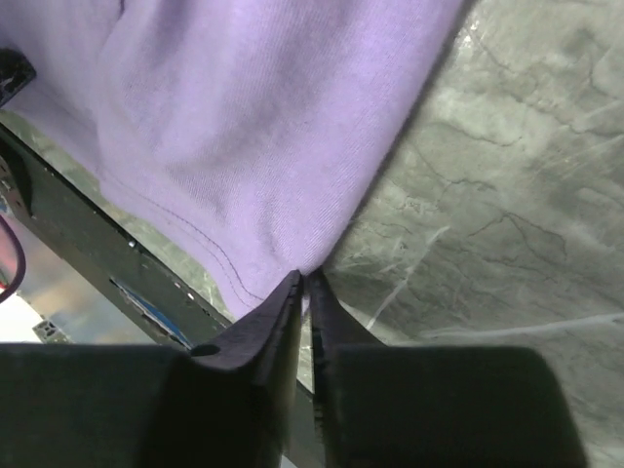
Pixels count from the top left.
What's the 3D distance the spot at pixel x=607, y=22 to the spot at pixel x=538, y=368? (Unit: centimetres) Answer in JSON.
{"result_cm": 6.3}
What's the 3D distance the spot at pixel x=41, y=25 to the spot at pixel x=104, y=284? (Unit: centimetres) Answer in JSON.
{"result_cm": 21.2}
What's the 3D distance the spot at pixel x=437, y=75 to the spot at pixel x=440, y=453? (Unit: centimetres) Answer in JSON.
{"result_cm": 7.7}
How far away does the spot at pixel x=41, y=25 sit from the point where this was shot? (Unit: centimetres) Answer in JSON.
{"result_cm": 14.8}
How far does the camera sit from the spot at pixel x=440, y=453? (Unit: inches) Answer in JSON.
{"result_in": 1.1}
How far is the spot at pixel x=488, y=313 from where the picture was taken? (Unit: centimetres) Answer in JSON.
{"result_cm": 11.3}
